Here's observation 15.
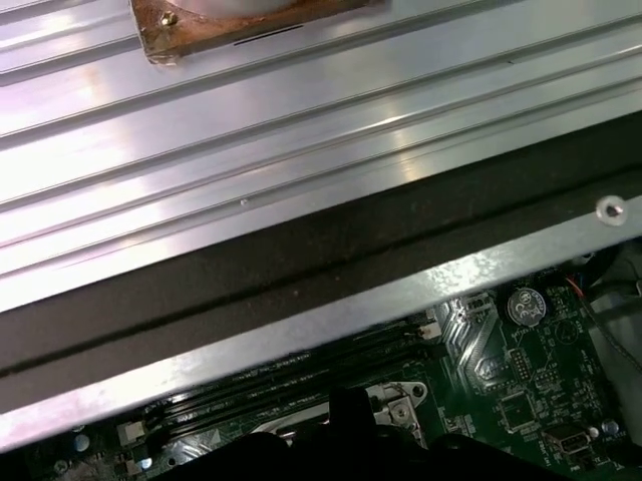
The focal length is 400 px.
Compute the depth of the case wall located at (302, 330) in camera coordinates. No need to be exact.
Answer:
2 inches.
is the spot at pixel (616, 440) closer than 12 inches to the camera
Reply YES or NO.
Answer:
YES.
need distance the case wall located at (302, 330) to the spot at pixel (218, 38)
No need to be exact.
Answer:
9 inches.
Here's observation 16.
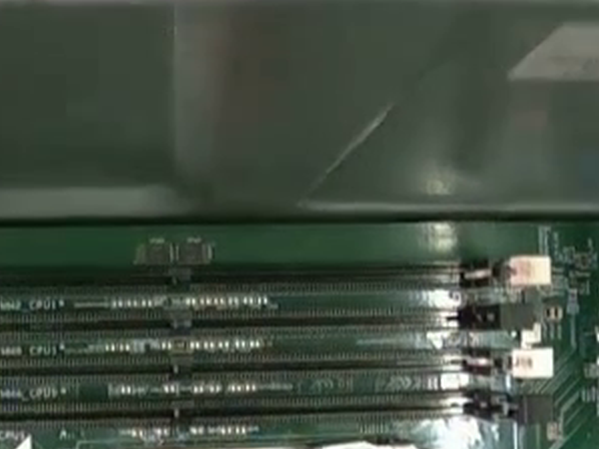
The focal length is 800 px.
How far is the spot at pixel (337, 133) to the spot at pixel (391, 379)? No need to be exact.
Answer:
3 inches.
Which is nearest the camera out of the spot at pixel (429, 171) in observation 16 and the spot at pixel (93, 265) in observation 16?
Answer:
The spot at pixel (429, 171) in observation 16.
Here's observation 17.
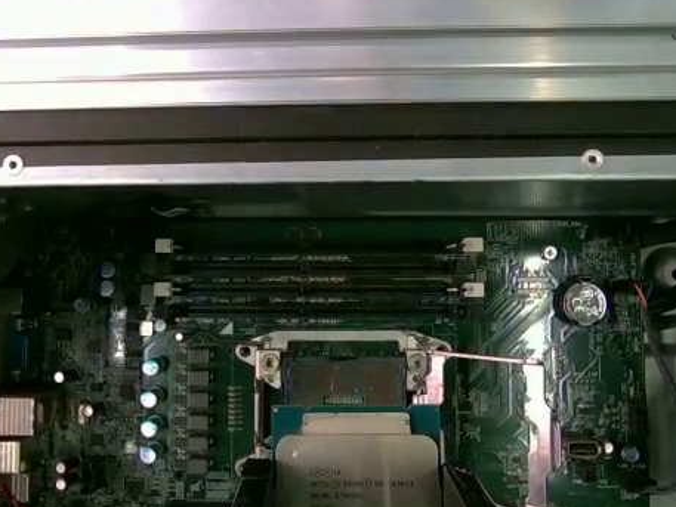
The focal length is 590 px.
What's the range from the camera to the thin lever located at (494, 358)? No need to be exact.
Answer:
11 inches.
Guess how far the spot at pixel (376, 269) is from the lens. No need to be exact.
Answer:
11 inches.
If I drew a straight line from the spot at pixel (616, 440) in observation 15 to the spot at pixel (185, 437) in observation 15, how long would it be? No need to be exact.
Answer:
8 inches.
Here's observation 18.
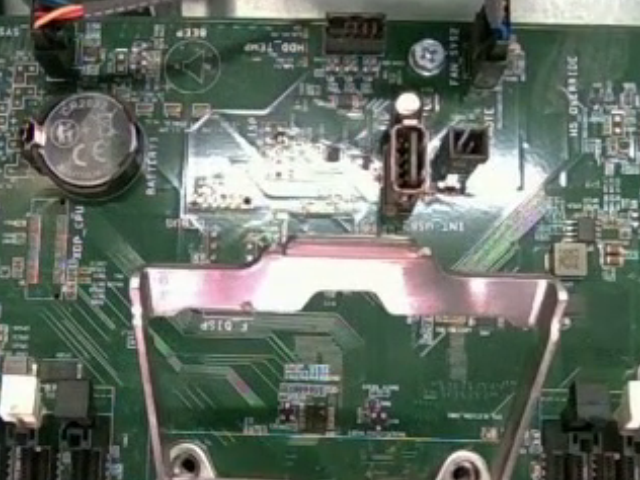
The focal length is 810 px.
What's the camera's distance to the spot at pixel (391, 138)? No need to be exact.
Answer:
6 inches.
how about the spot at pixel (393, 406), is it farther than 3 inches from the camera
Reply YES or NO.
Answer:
YES.
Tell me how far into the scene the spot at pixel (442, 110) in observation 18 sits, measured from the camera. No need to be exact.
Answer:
7 inches.
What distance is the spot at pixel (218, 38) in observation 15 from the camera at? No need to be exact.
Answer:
9 inches.
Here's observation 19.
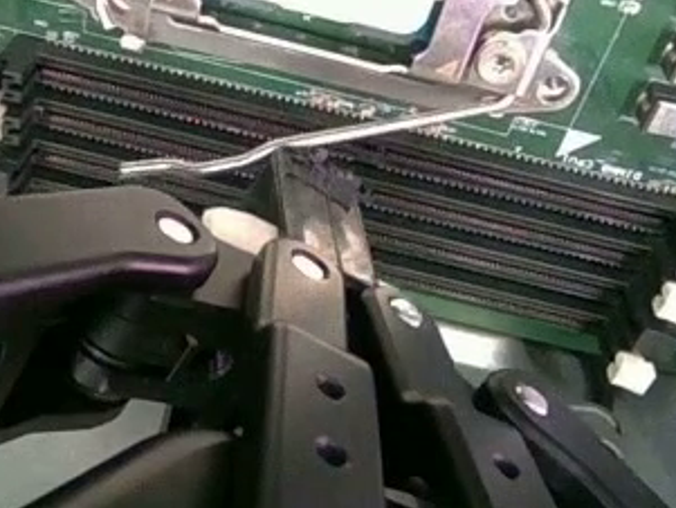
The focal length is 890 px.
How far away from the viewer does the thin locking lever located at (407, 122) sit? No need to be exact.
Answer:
7 inches.
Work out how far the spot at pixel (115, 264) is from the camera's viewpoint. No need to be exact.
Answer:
4 inches.
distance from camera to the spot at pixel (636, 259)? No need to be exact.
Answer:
8 inches.
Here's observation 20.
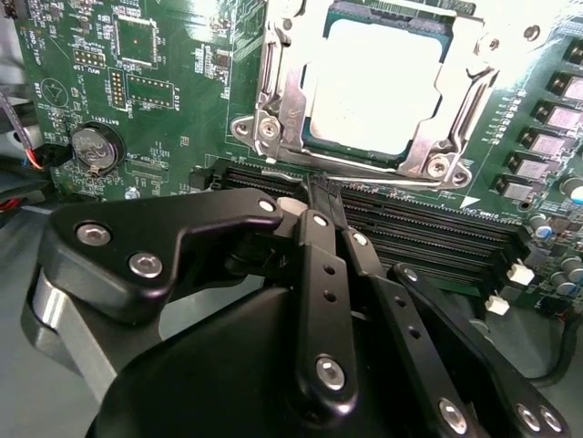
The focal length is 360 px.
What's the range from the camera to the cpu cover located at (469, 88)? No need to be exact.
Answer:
5 inches.
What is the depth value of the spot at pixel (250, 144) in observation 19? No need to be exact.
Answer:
7 inches.
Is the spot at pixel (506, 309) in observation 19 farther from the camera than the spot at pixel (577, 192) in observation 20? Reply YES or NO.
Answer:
YES.
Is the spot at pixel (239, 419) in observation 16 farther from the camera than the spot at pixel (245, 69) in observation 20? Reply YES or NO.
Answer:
YES.
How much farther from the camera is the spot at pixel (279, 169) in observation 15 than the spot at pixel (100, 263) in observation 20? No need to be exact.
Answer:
7 inches.
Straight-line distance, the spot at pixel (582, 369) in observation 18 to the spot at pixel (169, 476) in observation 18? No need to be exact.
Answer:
3 inches.
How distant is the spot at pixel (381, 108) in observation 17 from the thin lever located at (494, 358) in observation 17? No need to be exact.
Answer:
7 inches.
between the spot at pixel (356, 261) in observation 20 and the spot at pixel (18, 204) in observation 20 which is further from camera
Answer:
The spot at pixel (18, 204) in observation 20.
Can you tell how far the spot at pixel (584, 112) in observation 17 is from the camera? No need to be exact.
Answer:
5 inches.
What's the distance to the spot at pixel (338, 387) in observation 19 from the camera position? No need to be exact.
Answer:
4 inches.
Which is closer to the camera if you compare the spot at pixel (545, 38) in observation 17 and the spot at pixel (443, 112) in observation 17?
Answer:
The spot at pixel (443, 112) in observation 17.
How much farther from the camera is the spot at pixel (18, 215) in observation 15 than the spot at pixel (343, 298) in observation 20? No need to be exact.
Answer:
6 inches.
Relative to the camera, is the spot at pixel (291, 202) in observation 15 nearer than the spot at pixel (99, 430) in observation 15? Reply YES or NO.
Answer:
NO.
